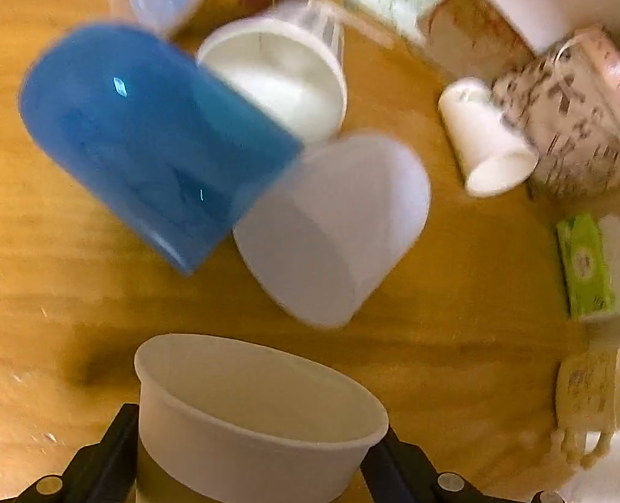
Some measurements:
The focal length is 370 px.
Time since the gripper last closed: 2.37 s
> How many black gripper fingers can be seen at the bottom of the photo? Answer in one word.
Two
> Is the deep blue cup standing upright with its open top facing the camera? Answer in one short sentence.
No, its open top isn't facing the camera; its closed, rounded-looking end and side are what show.
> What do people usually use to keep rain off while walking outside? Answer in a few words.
An umbrella or raincoat
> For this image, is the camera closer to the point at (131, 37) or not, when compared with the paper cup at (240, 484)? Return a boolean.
false
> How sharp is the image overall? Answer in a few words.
Rather soft and slightly blurry
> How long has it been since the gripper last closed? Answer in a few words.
2.37 s
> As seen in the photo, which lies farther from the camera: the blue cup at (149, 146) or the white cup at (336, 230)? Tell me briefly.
Looks like the white cup.
